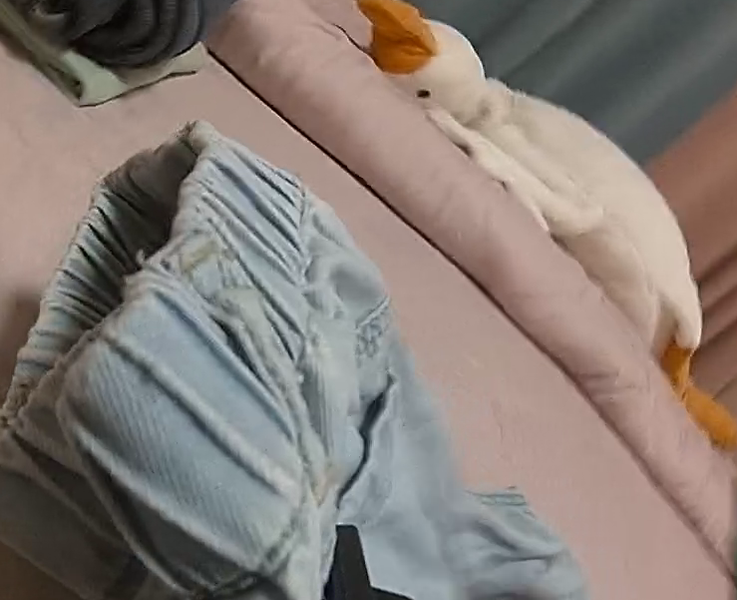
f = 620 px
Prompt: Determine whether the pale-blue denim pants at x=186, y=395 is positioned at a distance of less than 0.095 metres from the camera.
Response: yep

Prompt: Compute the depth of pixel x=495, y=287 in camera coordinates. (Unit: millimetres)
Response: about 546 millimetres

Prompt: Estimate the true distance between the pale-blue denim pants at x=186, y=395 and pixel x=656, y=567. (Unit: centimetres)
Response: about 55.3 centimetres

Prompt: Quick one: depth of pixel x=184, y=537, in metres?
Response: about 0.071 metres

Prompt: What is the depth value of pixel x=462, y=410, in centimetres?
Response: about 37.6 centimetres

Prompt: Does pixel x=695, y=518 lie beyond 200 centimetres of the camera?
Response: nope

